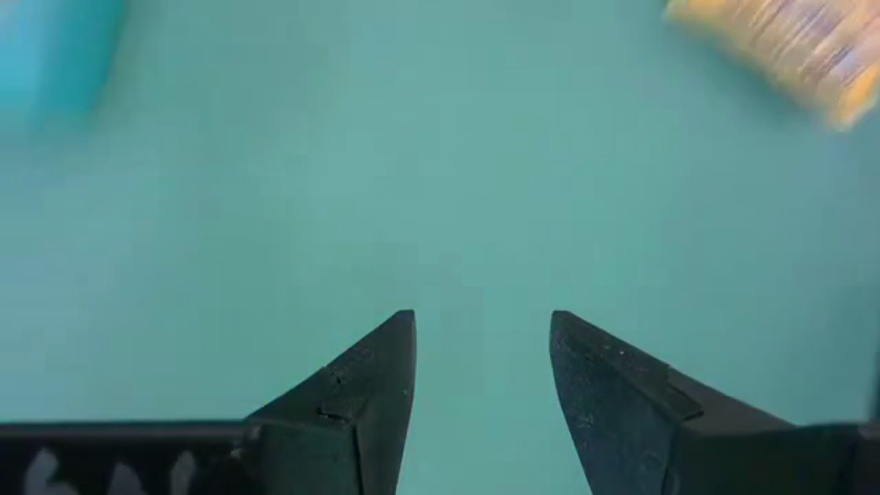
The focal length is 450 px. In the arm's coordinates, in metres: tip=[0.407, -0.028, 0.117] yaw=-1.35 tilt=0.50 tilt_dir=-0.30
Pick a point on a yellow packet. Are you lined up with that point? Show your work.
Yellow packet: at (807, 39)
Where the gripper would land: (401, 307)
Gap right in the picture ~ 0.239 m
Gap up in the picture ~ 0.159 m
Picture right, in the arm's axes = (cos(yaw), sin(yaw)) = (cos(-1.35), sin(-1.35)) = (0.219, -0.976)
Picture up, in the arm's axes = (-sin(yaw), cos(yaw)) = (0.976, 0.219)
Move = gap right * picture right + gap up * picture up = 0.239 * (0.219, -0.976) + 0.159 * (0.976, 0.219) = (0.208, -0.198) m
Goal = tip + move = (0.407, -0.028) + (0.208, -0.198) = (0.615, -0.226) m
Length of the move = sqrt(0.208**2 + (-0.198)**2) = 0.287 m
Lined up (within 0.02 m)? 0.287 >= 0.02, so no
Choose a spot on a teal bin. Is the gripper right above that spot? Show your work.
Teal bin: at (59, 33)
Where the gripper would land: (401, 307)
Gap right in the picture ~ -0.140 m
Gap up in the picture ~ 0.107 m
Picture right, in the arm's axes = (cos(yaw), sin(yaw)) = (cos(-1.35), sin(-1.35)) = (0.219, -0.976)
Picture up, in the arm's axes = (-sin(yaw), cos(yaw)) = (0.976, 0.219)
Move = gap right * picture right + gap up * picture up = -0.140 * (0.219, -0.976) + 0.107 * (0.976, 0.219) = (0.074, 0.160) m
Goal = tip + move = (0.407, -0.028) + (0.074, 0.160) = (0.481, 0.132) m
Length of the move = sqrt(0.074**2 + 0.160**2) = 0.176 m
Lined up (within 0.02 m)? 0.176 >= 0.02, so no
